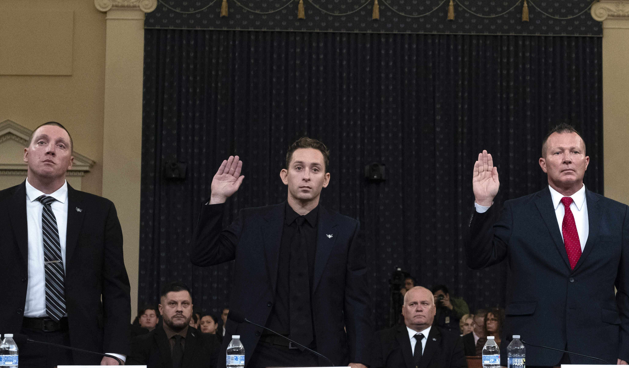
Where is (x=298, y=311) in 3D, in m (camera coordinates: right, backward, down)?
(-0.05, -3.38, 0.43)

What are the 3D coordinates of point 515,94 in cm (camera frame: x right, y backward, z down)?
(230, -1133, -103)

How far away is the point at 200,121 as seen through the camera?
1125 cm

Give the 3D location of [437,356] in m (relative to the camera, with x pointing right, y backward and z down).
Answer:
(0.68, -5.43, 0.95)

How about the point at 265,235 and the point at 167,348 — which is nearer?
the point at 265,235

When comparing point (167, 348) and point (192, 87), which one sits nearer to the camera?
point (167, 348)

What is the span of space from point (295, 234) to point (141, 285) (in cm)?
755

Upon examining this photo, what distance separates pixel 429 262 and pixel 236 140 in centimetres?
256

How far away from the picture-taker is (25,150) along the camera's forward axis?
11.3ft

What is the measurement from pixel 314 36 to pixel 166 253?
9.70ft

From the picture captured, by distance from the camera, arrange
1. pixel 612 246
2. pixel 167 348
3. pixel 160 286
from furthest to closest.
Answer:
pixel 160 286 → pixel 167 348 → pixel 612 246

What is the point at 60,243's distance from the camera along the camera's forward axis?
3486mm

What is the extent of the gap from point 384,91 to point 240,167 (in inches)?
322

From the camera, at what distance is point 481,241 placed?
3.25m

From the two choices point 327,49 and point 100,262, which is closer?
point 100,262

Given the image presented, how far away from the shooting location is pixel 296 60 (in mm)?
11400

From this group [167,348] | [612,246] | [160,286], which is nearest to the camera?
[612,246]

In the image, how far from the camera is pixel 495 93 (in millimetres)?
11330

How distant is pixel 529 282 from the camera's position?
3.29m

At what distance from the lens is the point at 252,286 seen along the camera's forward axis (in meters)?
3.43

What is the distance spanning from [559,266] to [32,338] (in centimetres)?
177

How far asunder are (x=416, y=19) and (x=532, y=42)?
4.48ft

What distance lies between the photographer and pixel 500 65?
37.2 ft
